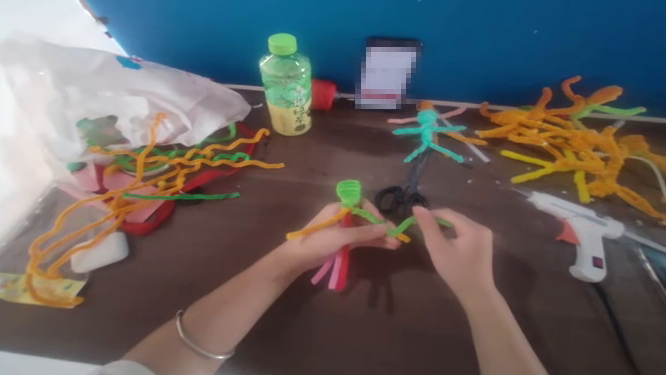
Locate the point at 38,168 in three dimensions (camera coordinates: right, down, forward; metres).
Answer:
(-0.380, -0.033, 0.398)

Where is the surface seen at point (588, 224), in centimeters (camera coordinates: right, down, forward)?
(31.0, 5.3, 42.9)

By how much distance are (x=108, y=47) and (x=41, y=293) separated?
437 millimetres

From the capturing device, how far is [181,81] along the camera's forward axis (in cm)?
39.6

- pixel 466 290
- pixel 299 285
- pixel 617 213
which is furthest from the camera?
pixel 617 213

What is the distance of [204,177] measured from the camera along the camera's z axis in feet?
1.45

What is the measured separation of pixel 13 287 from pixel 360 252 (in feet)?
1.27

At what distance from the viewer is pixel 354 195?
369mm

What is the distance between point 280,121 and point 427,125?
0.756 ft

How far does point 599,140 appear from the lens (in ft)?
1.54

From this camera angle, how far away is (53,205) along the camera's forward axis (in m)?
0.42

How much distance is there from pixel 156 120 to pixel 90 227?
19.0cm

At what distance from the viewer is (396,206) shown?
44.6 cm

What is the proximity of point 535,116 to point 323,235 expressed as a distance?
0.40 metres

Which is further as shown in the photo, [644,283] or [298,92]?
[644,283]

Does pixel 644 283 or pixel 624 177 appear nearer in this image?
pixel 644 283

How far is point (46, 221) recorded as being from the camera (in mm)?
409

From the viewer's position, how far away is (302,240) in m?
0.35

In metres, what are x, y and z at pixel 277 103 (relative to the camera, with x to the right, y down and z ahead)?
(-0.073, -0.145, 0.389)

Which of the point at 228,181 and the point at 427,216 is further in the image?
the point at 228,181

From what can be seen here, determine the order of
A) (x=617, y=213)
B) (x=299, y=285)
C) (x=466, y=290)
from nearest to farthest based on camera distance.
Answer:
1. (x=466, y=290)
2. (x=299, y=285)
3. (x=617, y=213)

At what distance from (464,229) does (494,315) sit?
0.10 m

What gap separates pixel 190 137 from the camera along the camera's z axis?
1.470 feet
